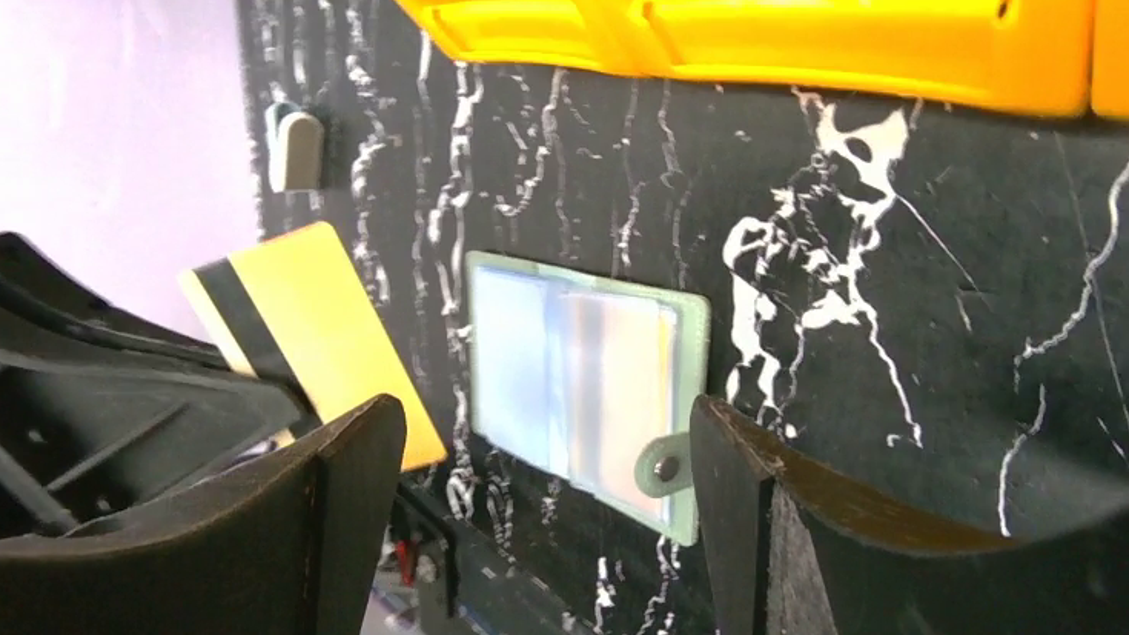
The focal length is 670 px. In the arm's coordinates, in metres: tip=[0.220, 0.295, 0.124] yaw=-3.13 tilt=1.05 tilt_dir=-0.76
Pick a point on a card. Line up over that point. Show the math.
Card: at (318, 334)
Where the gripper would land: (810, 338)
Error right in the image: about -0.086 m
Error up in the image: about 0.006 m
Image right, in the arm's axes = (cos(yaw), sin(yaw)) = (cos(-3.13), sin(-3.13)) = (-1.000, -0.012)
Image up, in the arm's axes = (-sin(yaw), cos(yaw)) = (0.012, -1.000)
Move = error right * image right + error up * image up = -0.086 * (-1.000, -0.012) + 0.006 * (0.012, -1.000) = (0.086, -0.005) m
Target = tip + move = (0.220, 0.295) + (0.086, -0.005) = (0.306, 0.290) m
Length of the move = sqrt(0.086^2 + (-0.005)^2) = 0.086 m
Lined up before the move (within 0.02 m)? 0.086 >= 0.02, so no
